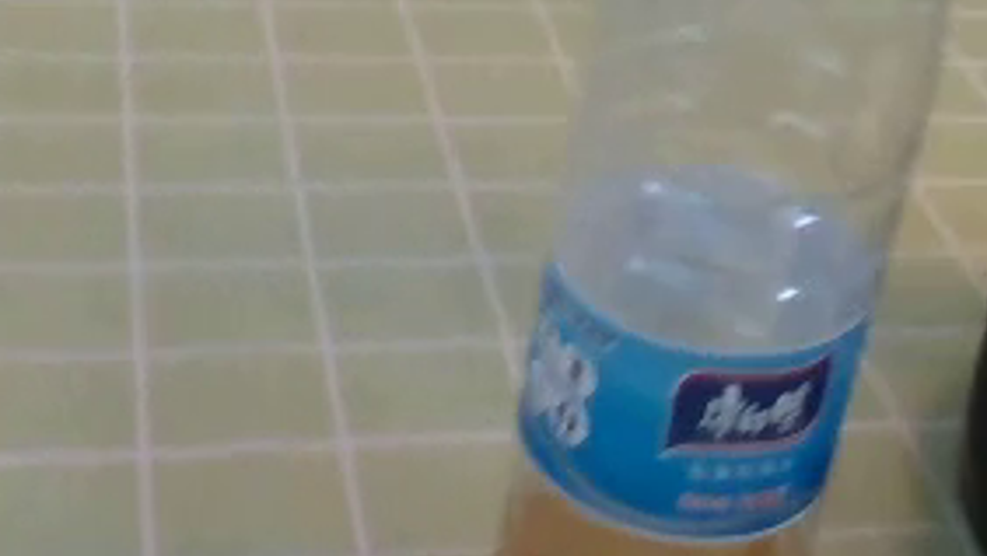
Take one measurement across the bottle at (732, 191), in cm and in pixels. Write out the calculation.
Real span ≈ 5.8 cm
Endpoints: (573, 150), (888, 233)
Span in the image = sqrt((888 - 573)^2 + (233 - 150)^2) = 326 px
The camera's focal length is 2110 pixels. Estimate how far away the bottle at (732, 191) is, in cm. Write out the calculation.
Distance = focal length * real span / span in the image = 2110 * 5.8 / 326 = 37.5 cm
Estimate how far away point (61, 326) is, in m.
0.53
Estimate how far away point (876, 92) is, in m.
0.36
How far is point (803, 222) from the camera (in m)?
0.36
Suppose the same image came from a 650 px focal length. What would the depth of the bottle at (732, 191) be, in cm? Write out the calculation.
Distance = focal length * real span / span in the image = 650 * 5.8 / 326 = 11.6 cm
